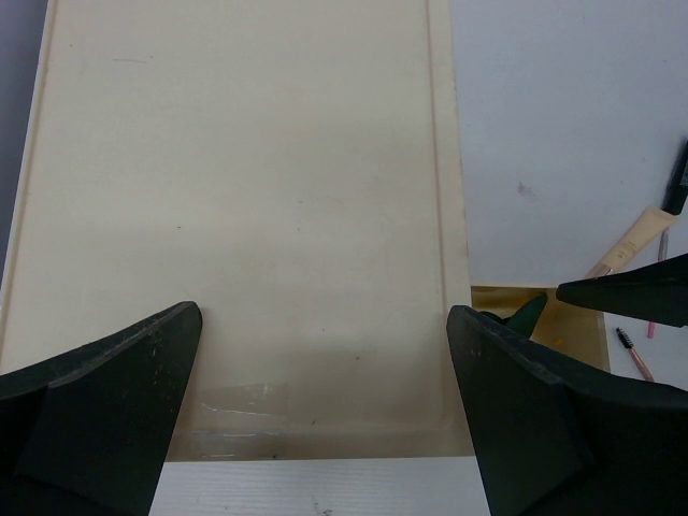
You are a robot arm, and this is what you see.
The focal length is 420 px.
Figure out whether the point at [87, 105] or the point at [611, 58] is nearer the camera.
point at [87, 105]

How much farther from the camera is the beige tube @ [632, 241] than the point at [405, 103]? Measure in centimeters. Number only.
23.5

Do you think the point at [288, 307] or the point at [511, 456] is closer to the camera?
point at [511, 456]

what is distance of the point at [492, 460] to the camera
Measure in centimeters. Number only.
10.8

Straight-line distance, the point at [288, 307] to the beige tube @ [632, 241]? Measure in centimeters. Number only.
39.8

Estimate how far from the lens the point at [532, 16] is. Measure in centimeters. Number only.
46.9

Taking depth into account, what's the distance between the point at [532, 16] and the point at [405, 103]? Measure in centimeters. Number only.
41.5

